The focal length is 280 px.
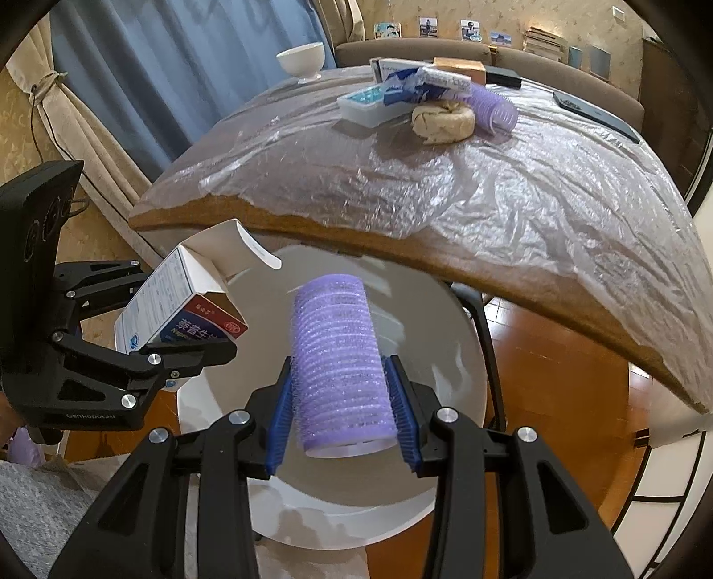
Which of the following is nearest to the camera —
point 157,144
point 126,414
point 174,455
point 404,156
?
point 174,455

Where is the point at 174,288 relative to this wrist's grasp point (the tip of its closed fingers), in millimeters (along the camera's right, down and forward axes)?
(-96, -44, 3)

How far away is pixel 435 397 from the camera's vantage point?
0.290 ft

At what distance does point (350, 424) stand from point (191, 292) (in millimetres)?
100

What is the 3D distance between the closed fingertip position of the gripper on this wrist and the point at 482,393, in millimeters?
104

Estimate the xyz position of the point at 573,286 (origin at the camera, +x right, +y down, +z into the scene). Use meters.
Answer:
(0.119, -0.008, 0.106)

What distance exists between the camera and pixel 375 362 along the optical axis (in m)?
0.104

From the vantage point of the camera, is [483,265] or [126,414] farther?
[483,265]

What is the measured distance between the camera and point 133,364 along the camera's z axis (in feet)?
0.337

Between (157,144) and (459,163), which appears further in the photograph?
(157,144)

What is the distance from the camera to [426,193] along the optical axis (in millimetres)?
158

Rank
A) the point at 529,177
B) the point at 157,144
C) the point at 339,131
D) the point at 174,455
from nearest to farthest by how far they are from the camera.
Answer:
1. the point at 174,455
2. the point at 529,177
3. the point at 339,131
4. the point at 157,144

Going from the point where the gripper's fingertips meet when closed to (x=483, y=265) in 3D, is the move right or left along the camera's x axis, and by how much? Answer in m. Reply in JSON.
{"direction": "right", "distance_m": 0.069}

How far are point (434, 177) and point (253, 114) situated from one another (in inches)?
12.52

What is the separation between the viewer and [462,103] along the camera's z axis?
17.7cm

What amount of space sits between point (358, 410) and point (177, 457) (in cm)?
6.1

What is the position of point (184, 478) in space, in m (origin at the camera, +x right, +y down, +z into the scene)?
(-0.050, 0.054, 0.061)

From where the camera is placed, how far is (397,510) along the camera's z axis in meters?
0.162

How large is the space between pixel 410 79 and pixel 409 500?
13.02 inches

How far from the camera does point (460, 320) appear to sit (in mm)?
187

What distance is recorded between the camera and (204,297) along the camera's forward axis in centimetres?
13.0

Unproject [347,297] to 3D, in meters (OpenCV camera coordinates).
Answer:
(0.001, -0.002, 0.122)

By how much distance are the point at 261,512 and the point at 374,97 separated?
0.404m

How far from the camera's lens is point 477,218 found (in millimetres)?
140

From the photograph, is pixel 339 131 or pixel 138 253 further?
pixel 138 253

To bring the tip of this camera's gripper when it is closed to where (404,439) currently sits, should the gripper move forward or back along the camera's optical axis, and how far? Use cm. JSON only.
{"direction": "back", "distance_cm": 5.1}

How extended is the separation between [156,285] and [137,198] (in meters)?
0.707
